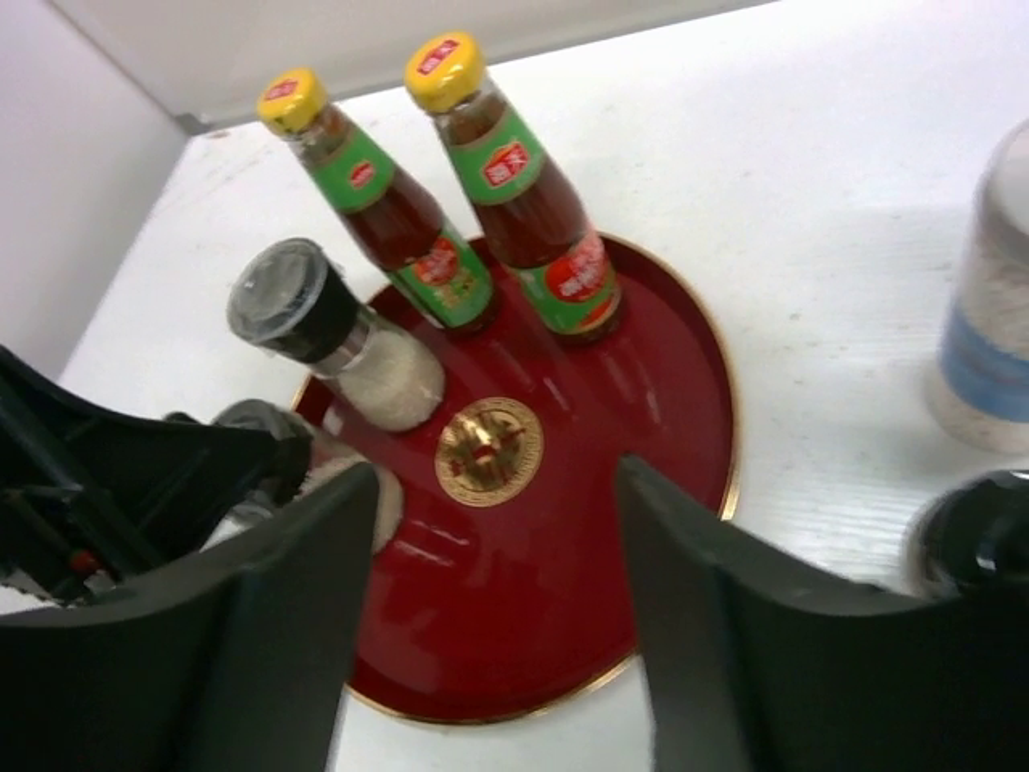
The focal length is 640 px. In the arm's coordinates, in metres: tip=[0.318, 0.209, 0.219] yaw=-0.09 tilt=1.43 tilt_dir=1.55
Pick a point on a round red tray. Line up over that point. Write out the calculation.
Round red tray: at (499, 615)
Where the gripper would land: (679, 622)
Gap right in the image ≈ -0.096 m
Gap up in the image ≈ 0.012 m
Image right, in the arm's axes = (cos(yaw), sin(yaw)) = (cos(-0.09), sin(-0.09)) = (0.996, -0.090)
Image up, in the arm's axes = (-sin(yaw), cos(yaw)) = (0.090, 0.996)
Move = gap right × image right + gap up × image up = -0.096 × (0.996, -0.090) + 0.012 × (0.090, 0.996) = (-0.095, 0.021) m
New position = tip + move = (0.318, 0.209) + (-0.095, 0.021) = (0.223, 0.230) m
Length of the move = √((-0.095)² + 0.021²) = 0.097 m
Lined up before moving (within 0.02 m)? 0.097 ≥ 0.02, so no
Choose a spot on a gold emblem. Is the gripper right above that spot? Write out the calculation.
Gold emblem: at (491, 443)
Where the gripper would land: (679, 622)
Gap right in the image ≈ -0.099 m
Gap up in the image ≈ 0.114 m
Image right, in the arm's axes = (cos(yaw), sin(yaw)) = (cos(-0.09), sin(-0.09)) = (0.996, -0.090)
Image up, in the arm's axes = (-sin(yaw), cos(yaw)) = (0.090, 0.996)
Move = gap right × image right + gap up × image up = -0.099 × (0.996, -0.090) + 0.114 × (0.090, 0.996) = (-0.088, 0.122) m
New position = tip + move = (0.318, 0.209) + (-0.088, 0.122) = (0.230, 0.331) m
Length of the move = √((-0.088)² + 0.122²) = 0.150 m
Lined up (within 0.02 m)? 0.150 ≥ 0.02, so no
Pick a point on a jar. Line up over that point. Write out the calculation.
Jar: at (295, 309)
Where the gripper would land: (679, 622)
Gap right in the image ≈ -0.141 m
Gap up in the image ≈ 0.137 m
Image right, in the arm's axes = (cos(yaw), sin(yaw)) = (cos(-0.09), sin(-0.09)) = (0.996, -0.090)
Image up, in the arm's axes = (-sin(yaw), cos(yaw)) = (0.090, 0.996)
Move = gap right × image right + gap up × image up = -0.141 × (0.996, -0.090) + 0.137 × (0.090, 0.996) = (-0.128, 0.149) m
New position = tip + move = (0.318, 0.209) + (-0.128, 0.149) = (0.190, 0.358) m
Length of the move = √((-0.128)² + 0.149²) = 0.196 m
Lined up before moving (within 0.02 m)? 0.196 ≥ 0.02, so no
